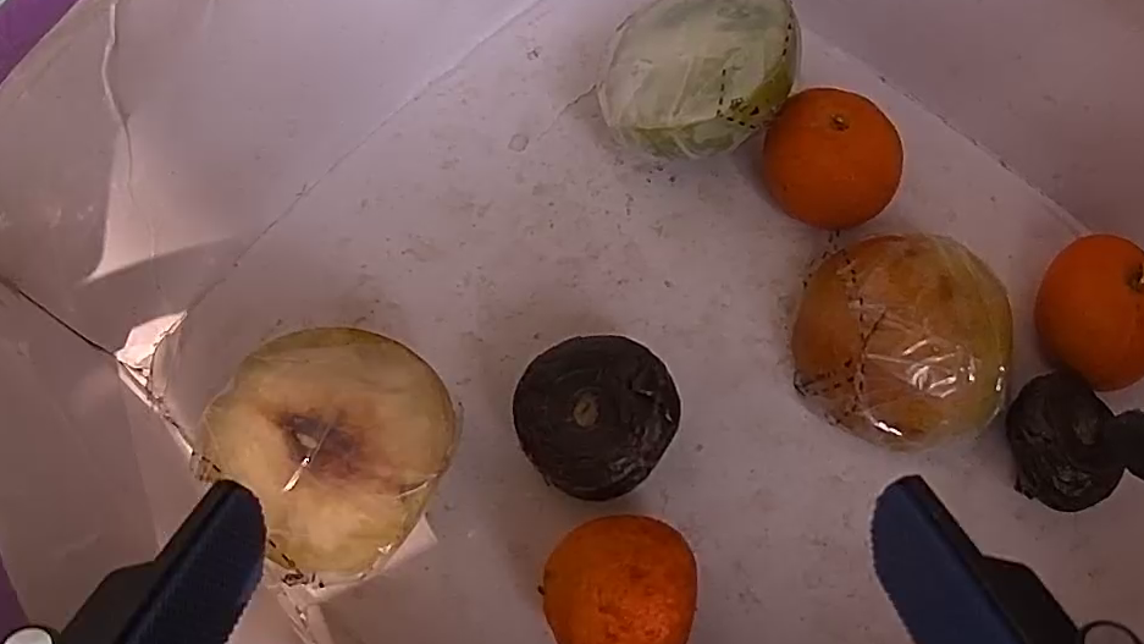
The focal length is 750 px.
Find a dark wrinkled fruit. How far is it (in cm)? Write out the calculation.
Location: (597, 411)
Edges: (538, 470), (654, 354)
Size in pixels = √((654 - 538)² + (470 - 354)²) = 164 px
True size ≈ 3.8 cm
Depth = focal length × true size / size in pixels = 750 × 3.8 / 164 = 17.4 cm
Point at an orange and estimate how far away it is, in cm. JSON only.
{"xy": [834, 157], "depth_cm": 18.9}
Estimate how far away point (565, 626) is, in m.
0.148
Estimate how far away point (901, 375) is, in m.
0.165
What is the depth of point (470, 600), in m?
0.174
